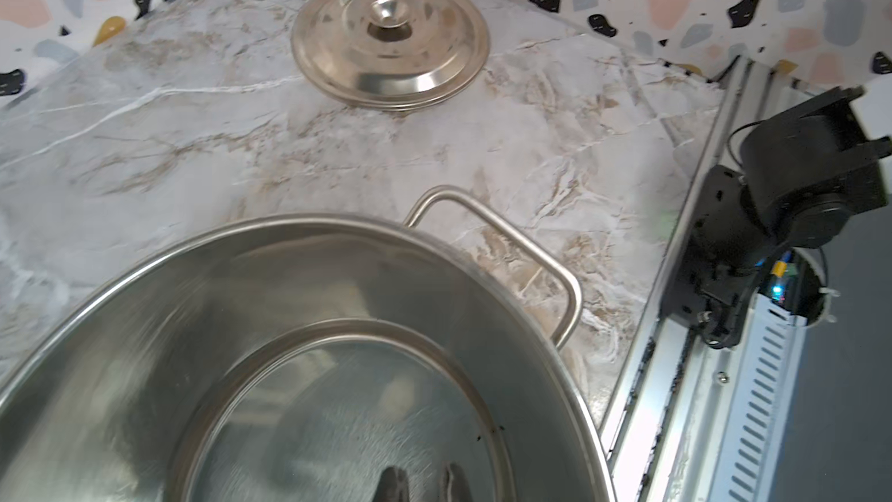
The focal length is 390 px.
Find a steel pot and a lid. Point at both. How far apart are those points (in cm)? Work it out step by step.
Steel pot: pixel (307, 350), depth ≈ 33.6 cm
Lid: pixel (392, 37), depth ≈ 49.4 cm
Difference across the image ≈ 34.8 cm
Depth difference = 49.4 - 33.6 = 15.8 cm
Straight-line distance = √(difference across the image² + depth difference²) = √(34.8² + 15.8²) = 38.2 cm
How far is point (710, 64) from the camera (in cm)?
56.2
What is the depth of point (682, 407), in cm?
34.0
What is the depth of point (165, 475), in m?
0.274
